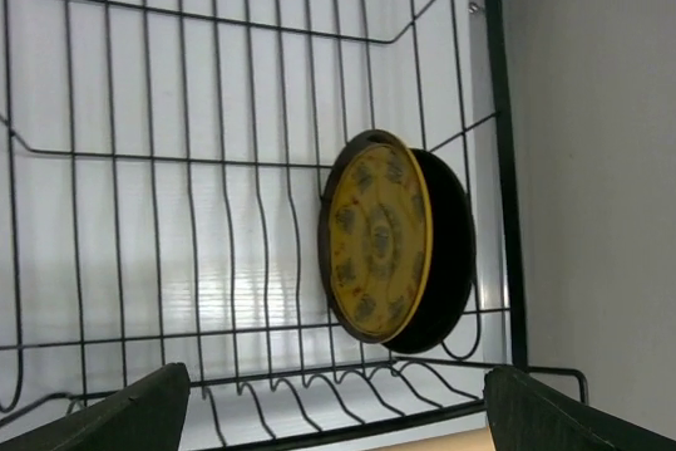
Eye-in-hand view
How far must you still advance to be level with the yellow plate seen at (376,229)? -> That'd be 19.6 cm.
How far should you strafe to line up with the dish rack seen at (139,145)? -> Approximately 15.0 cm to the left.
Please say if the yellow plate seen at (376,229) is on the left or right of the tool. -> Pretty sure it's right.
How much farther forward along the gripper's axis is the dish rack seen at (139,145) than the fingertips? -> 25.2 cm in the pointing direction.
